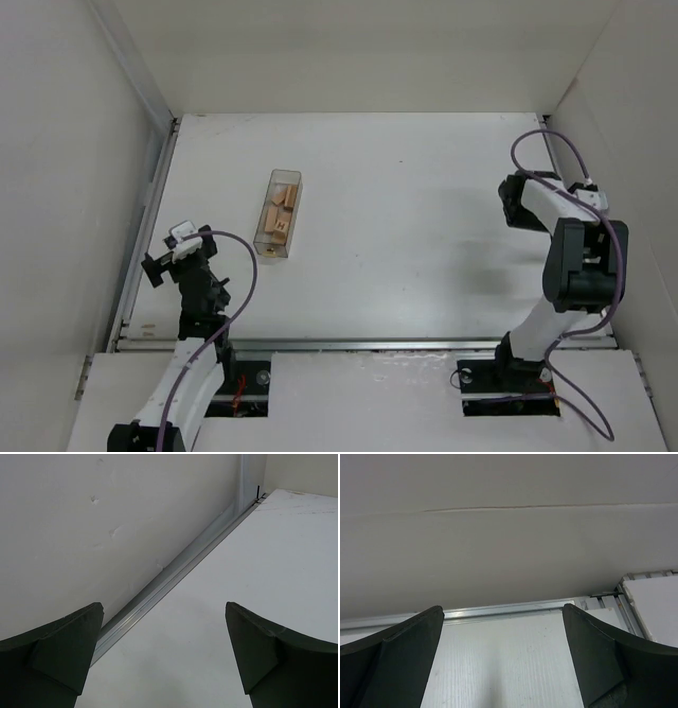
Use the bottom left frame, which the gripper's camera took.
Tell me if the aluminium rail located at <174, 578> is further right than the fingers.
yes
How much further along its pointing direction must the tool tip go to reach the level of the aluminium rail located at <174, 578>?
Around 17.5 centimetres forward.
